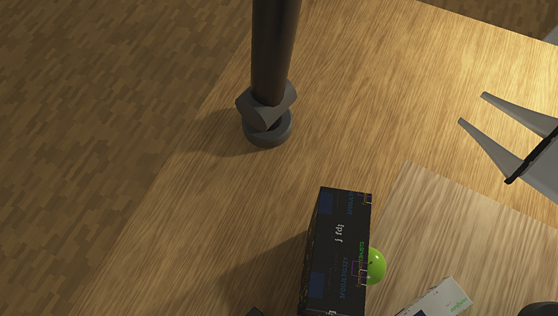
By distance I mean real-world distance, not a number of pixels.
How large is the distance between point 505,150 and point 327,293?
255 mm

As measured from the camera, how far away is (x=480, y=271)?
635 millimetres

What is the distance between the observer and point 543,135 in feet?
1.38

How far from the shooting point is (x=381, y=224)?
66.7 centimetres

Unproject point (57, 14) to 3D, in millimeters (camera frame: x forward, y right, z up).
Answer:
(1995, -1164, 752)

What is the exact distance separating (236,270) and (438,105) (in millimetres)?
509

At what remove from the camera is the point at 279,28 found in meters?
0.44

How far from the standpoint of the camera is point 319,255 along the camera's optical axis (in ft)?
1.40

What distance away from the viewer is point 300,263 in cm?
64.1

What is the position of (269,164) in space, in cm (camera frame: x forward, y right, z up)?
(71.4, -1.8, -1.3)

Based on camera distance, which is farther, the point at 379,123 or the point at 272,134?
the point at 379,123

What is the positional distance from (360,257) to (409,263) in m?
0.26

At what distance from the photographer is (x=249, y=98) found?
0.62 meters

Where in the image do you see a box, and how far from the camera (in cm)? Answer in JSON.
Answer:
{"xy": [336, 255], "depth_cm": 42.7}

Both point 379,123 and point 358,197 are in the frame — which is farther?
point 379,123

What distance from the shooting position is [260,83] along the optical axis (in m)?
0.56

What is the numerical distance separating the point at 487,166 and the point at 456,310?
281mm

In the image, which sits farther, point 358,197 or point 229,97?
point 229,97
